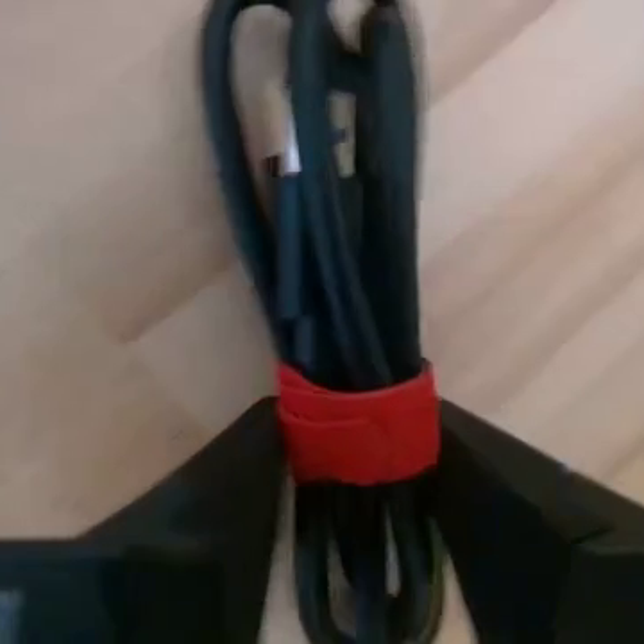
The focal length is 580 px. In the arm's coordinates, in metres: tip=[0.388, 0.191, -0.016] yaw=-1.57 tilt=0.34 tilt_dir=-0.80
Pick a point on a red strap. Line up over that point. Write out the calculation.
Red strap: at (360, 437)
Spot straight below the gripper: (357, 428)
Gap right in the picture ≈ -0.010 m
Gap up in the picture ≈ 0.007 m
Picture right, in the arm's axes = (cos(yaw), sin(yaw)) = (cos(-1.57), sin(-1.57)) = (0.001, -1.000)
Picture up, in the arm's axes = (-sin(yaw), cos(yaw)) = (1.000, 0.001)
Move = gap right * picture right + gap up * picture up = -0.010 * (0.001, -1.000) + 0.007 * (1.000, 0.001) = (0.007, 0.010) m
New position = tip + move = (0.388, 0.191) + (0.007, 0.010) = (0.395, 0.201) m
Length of the move = sqrt(0.007^2 + 0.010^2) = 0.012 m
Lined up to begin with (within 0.02 m)? 0.012 < 0.02, so yes
